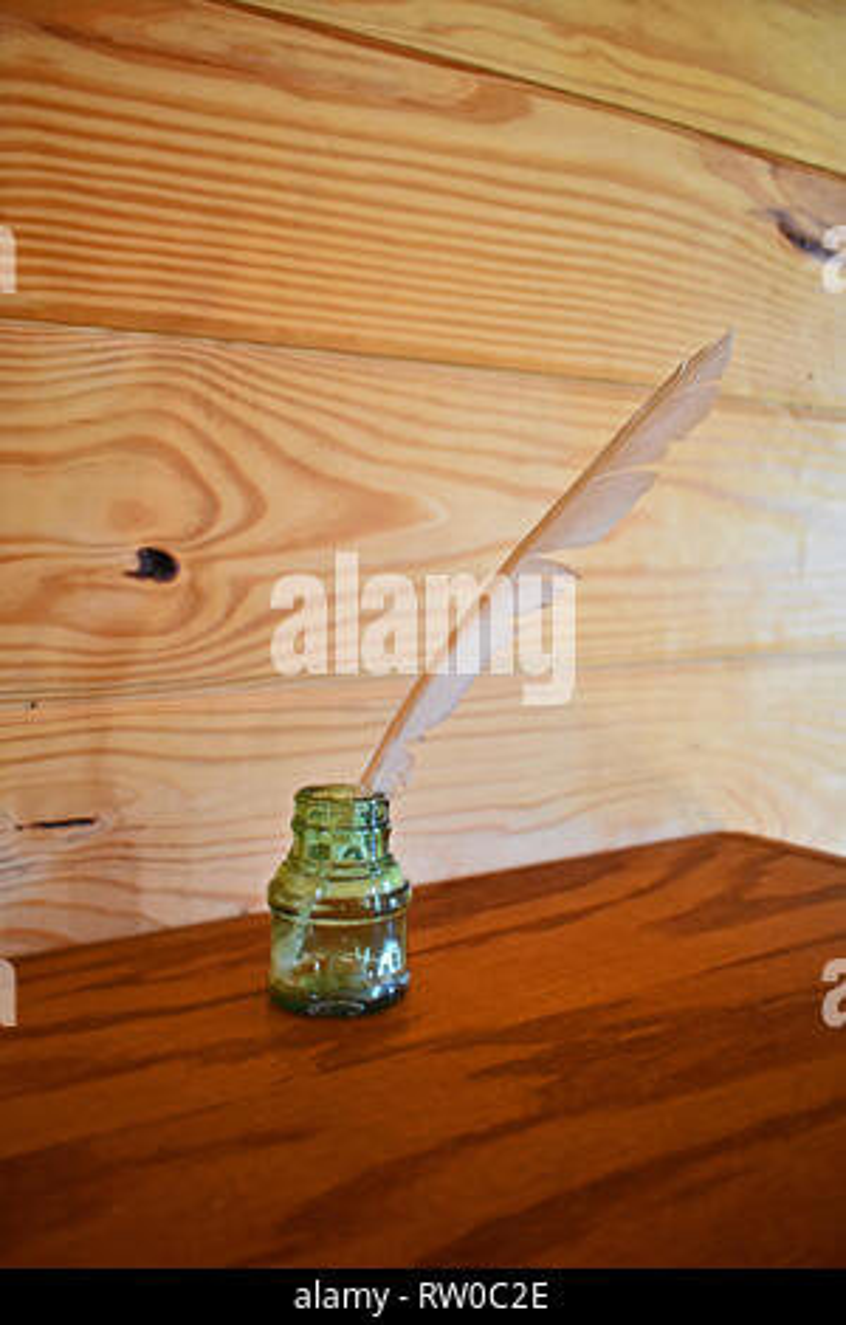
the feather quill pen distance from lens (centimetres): 54.1
